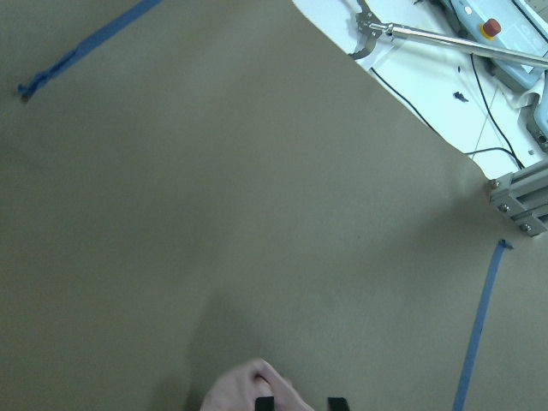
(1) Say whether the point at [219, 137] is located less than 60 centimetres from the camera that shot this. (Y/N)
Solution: Y.
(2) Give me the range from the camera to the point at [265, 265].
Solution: Around 29.7 centimetres.
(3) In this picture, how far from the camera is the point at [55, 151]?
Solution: Around 26.3 centimetres.
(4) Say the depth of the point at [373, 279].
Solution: Around 33.2 centimetres.
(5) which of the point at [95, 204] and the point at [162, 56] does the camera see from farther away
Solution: The point at [162, 56].
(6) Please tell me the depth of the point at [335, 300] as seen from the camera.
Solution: Around 31.1 centimetres.
